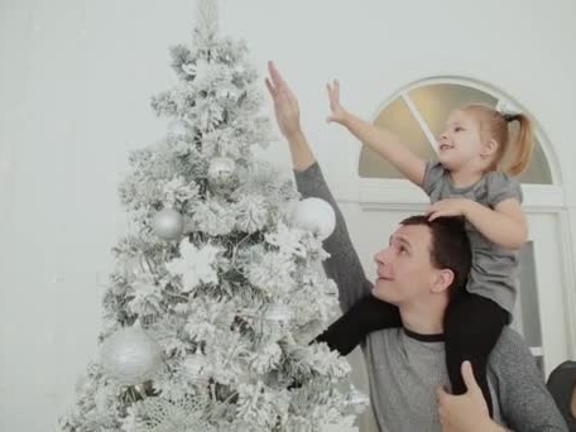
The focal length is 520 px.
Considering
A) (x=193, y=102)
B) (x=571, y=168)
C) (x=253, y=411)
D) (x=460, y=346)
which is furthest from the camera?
(x=571, y=168)

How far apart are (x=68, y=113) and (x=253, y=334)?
3.58 ft

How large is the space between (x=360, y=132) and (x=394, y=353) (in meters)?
0.58

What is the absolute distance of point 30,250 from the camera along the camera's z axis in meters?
1.53

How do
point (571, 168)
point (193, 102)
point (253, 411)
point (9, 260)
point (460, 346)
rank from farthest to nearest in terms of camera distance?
point (571, 168)
point (9, 260)
point (460, 346)
point (193, 102)
point (253, 411)

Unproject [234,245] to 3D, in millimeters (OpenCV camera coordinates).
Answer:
(-94, 52, 920)

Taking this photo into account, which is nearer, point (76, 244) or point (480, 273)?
point (480, 273)

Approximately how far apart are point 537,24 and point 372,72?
2.82ft

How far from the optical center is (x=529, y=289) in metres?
2.07

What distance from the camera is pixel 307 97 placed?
179 centimetres

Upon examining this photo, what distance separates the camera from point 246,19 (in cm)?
178

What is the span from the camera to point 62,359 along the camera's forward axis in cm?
152

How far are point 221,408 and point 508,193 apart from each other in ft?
2.86

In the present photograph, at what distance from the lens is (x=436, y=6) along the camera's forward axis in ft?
6.68

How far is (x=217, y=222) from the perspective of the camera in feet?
2.83

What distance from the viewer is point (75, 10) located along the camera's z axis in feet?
5.45

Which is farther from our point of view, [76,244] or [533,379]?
[76,244]

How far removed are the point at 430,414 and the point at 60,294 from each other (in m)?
1.07

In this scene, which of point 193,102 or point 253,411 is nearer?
point 253,411

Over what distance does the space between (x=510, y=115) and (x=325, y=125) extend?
61 centimetres

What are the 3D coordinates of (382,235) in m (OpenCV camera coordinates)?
(0.35, 0.07, 1.89)

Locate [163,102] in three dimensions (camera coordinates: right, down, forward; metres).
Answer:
(-0.23, -0.21, 0.97)

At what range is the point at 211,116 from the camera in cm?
91
